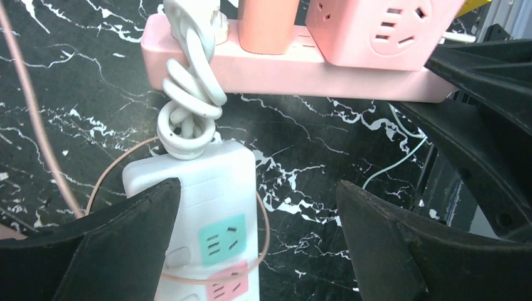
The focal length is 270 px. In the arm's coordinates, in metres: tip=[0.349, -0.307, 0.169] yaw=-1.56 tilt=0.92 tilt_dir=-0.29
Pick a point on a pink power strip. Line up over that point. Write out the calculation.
Pink power strip: pixel (292, 73)
Going straight down, the gripper lands at: (242, 180)
Error right in the picture ≈ 0.020 m
Error up in the picture ≈ 0.062 m
Picture right, in the arm's axes = (cos(yaw), sin(yaw)) = (cos(-1.56), sin(-1.56)) = (0.011, -1.000)
Picture up, in the arm's axes = (-sin(yaw), cos(yaw)) = (1.000, 0.011)
Move = error right × picture right + error up × picture up = 0.020 × (0.011, -1.000) + 0.062 × (1.000, 0.011) = (0.062, -0.019) m
Target = tip + move = (0.349, -0.307) + (0.062, -0.019) = (0.411, -0.326) m
Distance to move = √(0.062² + (-0.019)²) = 0.065 m
Already lined up (within 0.02 m)? 0.065 ≥ 0.02, so no
